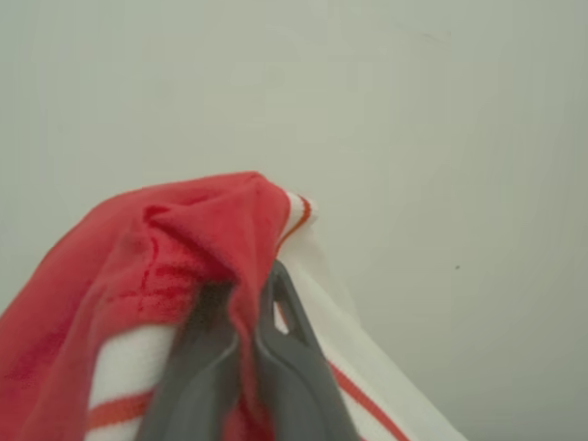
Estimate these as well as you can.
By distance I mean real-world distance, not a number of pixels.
What's the length of the vector from pixel (197, 63) to pixel (475, 383)? around 24.1 inches
Is pixel (523, 335) at a shallower depth than pixel (197, 63)? (yes/no) no
Estimate depth: pixel (288, 29). around 24.1 inches
Pixel (22, 30): more than 60 inches from the lens or not? (yes/no) no
How distant is pixel (523, 335) from pixel (99, 158)? around 25.9 inches
How far does pixel (442, 29) lie from the point of view of this shot? around 24.4 inches
